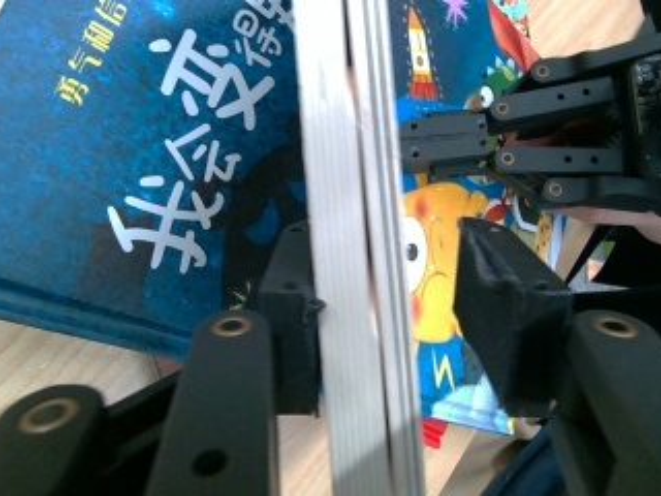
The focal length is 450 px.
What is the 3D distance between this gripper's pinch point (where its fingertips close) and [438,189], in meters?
0.12

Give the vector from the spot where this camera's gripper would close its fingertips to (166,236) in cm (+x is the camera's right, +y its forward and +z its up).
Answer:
(-6.9, 3.9, 0.6)

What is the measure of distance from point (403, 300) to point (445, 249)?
0.15m

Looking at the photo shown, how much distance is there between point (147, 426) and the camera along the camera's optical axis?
0.07m

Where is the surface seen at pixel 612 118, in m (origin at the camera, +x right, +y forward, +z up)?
(0.115, 0.177, 0.053)

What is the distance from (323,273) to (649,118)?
155 mm

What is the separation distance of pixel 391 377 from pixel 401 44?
16.6 cm

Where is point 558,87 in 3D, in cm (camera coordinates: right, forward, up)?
(9.2, 17.5, 6.4)

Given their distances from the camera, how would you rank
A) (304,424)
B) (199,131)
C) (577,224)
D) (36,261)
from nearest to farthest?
(36,261) → (199,131) → (304,424) → (577,224)

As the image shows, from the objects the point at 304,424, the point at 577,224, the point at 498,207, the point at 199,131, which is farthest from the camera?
the point at 577,224

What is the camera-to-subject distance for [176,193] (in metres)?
0.15

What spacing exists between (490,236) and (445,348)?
0.14 metres

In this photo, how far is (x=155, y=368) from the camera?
178mm

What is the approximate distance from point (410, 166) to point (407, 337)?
0.11 m

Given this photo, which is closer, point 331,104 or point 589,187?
point 331,104

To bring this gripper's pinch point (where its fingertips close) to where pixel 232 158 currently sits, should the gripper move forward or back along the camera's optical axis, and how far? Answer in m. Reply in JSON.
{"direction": "forward", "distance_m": 0.050}

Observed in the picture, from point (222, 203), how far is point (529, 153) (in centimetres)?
12.1

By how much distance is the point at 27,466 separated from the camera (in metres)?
0.05

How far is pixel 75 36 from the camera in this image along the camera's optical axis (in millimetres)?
133

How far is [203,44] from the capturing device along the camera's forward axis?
0.15 meters

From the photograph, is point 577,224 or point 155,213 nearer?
point 155,213

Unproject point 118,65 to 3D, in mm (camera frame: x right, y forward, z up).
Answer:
(-65, 140, 56)

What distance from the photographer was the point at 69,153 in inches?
5.28

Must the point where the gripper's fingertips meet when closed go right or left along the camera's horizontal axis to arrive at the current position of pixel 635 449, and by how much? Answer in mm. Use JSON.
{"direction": "right", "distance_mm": 21}

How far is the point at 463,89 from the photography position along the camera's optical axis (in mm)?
225

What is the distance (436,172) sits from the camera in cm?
18.8

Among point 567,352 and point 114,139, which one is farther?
point 114,139
